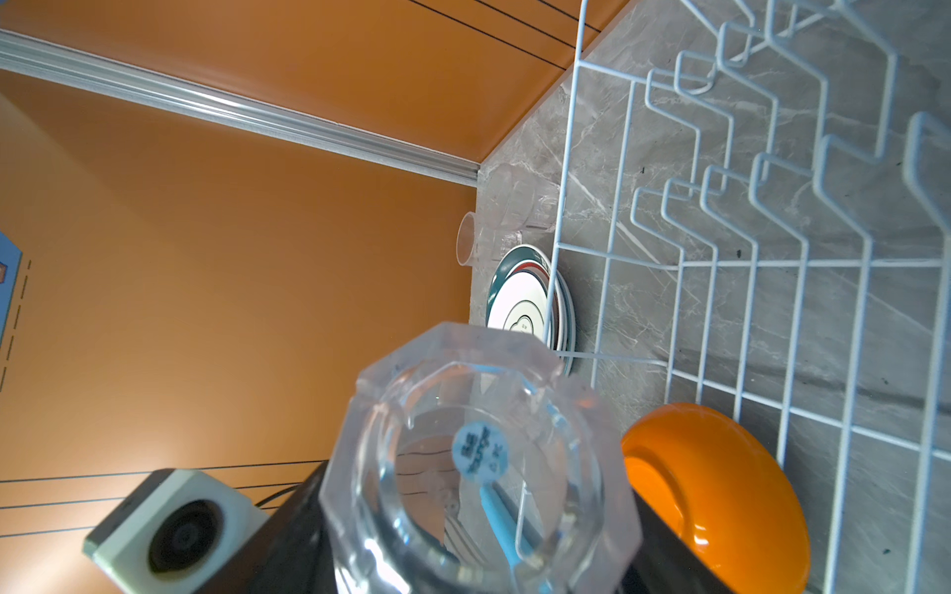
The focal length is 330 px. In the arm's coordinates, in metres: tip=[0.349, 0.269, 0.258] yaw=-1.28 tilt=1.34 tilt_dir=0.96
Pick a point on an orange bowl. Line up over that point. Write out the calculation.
Orange bowl: pixel (721, 488)
Going straight down, the gripper lands at: (885, 456)
Error right in the image ≈ -0.046 m
Error up in the image ≈ -0.015 m
Image right, in the arm's axes = (cos(yaw), sin(yaw)) = (cos(-1.28), sin(-1.28)) = (0.287, -0.958)
Image up, in the arm's axes = (-sin(yaw), cos(yaw)) = (0.958, 0.287)
Move = error right × image right + error up × image up = -0.046 × (0.287, -0.958) + (-0.015) × (0.958, 0.287) = (-0.028, 0.040) m
Goal = tip + move = (0.349, 0.269) + (-0.028, 0.040) = (0.321, 0.309) m
Distance to move = √((-0.028)² + 0.040²) = 0.049 m
Already lined up (within 0.02 m)? 0.049 ≥ 0.02, so no
